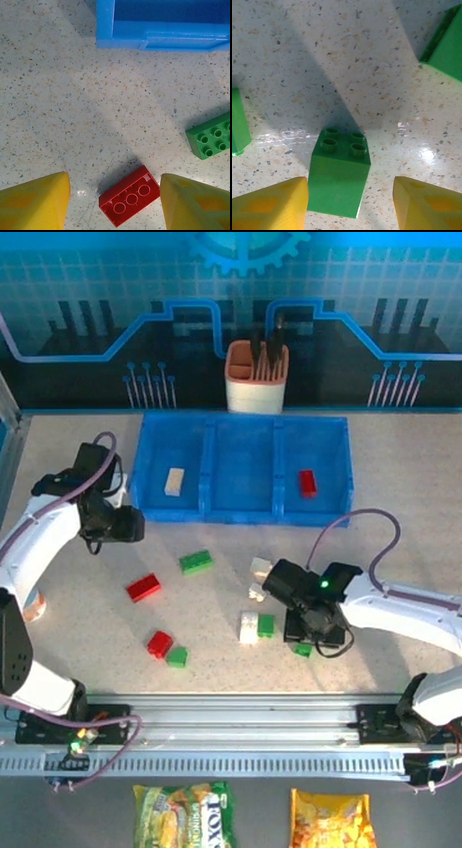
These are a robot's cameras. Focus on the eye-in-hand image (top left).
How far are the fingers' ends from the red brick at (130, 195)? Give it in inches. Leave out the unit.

4.6

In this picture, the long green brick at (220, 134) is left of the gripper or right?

right

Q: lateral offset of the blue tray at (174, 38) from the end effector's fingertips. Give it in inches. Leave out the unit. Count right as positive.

+1.9

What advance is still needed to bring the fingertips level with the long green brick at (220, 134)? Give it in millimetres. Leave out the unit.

100

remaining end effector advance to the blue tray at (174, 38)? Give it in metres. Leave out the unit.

0.094

